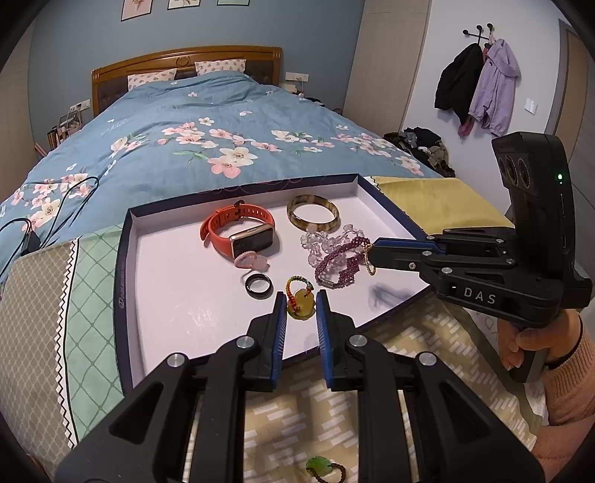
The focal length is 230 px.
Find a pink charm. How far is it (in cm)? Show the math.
Location: (251, 260)
Endpoints: (236, 258), (267, 262)
Apparent size = √((267 − 236)² + (262 − 258)²) = 31 px
Actual size ≈ 2.8 cm
Depth = focal length × actual size / apparent size = 230 × 2.8 / 31 = 20.8 cm
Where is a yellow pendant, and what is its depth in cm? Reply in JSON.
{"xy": [304, 299], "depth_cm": 12.8}
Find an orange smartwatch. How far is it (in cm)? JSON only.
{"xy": [257, 239], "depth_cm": 20.4}
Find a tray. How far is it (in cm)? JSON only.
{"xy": [180, 297], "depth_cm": 16.6}
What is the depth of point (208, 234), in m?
0.203
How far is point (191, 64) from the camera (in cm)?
135.6
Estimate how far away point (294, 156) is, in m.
0.578
